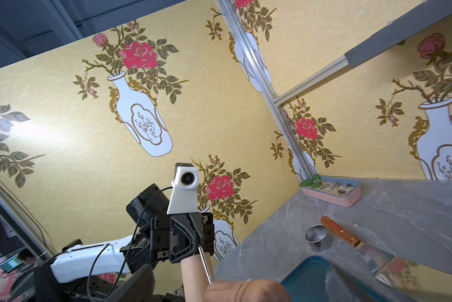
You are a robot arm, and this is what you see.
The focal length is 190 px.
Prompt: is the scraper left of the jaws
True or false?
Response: false

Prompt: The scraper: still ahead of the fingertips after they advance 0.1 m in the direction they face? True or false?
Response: true

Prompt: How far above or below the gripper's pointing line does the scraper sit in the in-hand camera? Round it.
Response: down: 0.23 m

